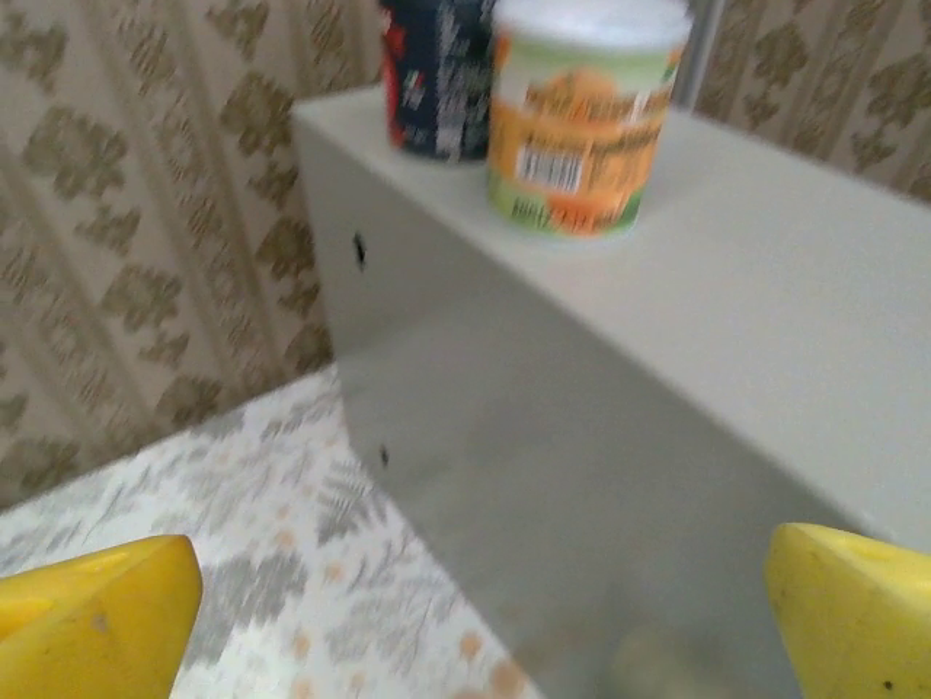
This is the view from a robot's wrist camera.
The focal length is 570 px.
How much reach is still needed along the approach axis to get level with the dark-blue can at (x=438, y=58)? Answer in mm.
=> 226 mm more.
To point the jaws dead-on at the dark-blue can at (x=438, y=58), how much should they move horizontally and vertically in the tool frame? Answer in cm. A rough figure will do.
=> It's 2 cm to the left and 8 cm up.
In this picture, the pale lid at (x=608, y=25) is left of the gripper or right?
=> Should be right.
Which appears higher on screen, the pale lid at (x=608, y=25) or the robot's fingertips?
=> In the shot, the pale lid at (x=608, y=25) appears higher than the robot's fingertips.
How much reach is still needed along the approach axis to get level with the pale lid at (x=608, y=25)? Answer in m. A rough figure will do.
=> 0.16 m forward.
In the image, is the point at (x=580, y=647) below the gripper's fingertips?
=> Yes.
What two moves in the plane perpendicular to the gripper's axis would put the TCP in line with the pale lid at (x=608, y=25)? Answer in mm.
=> The in-plane displacement from the gripper axis to the pale lid at (x=608, y=25) amounts to 46 mm to the right and 88 mm up.
